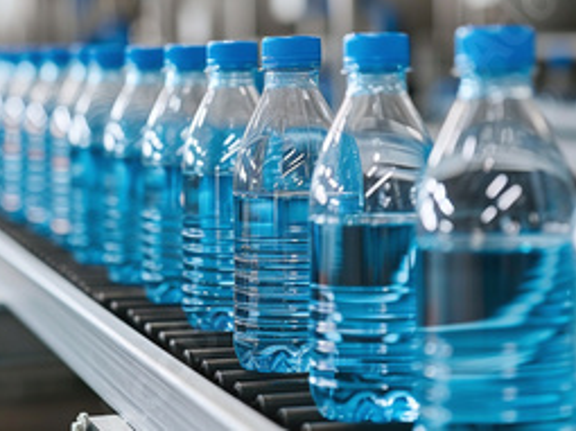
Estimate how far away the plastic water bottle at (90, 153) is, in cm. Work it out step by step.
Edges: (104, 45), (76, 259)
Real span ≈ 32.3 cm
Span in pixels = √((104 − 76)² + (259 − 45)²) = 216 px
Focal length ≈ 1410 px
Distance from the camera = focal length × real span / span in pixels = 1410 × 32.3 / 216 = 210.8 cm
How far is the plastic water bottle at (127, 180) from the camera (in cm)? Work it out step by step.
Edges: (142, 46), (113, 282)
Real span ≈ 30.9 cm
Span in pixels = √((142 − 113)² + (282 − 46)²) = 238 px
Distance from the camera = focal length × real span / span in pixels = 1410 × 30.9 / 238 = 183.1 cm
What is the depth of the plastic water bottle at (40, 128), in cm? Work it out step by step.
Edges: (52, 48), (27, 226)
Real span ≈ 32.4 cm
Span in pixels = √((52 − 27)² + (226 − 48)²) = 180 px
Distance from the camera = focal length × real span / span in pixels = 1410 × 32.4 / 180 = 253.8 cm
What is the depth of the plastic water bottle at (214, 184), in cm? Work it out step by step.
Edges: (228, 40), (197, 329)
Real span ≈ 29.5 cm
Span in pixels = √((228 − 197)² + (329 − 40)²) = 291 px
Distance from the camera = focal length × real span / span in pixels = 1410 × 29.5 / 291 = 142.9 cm
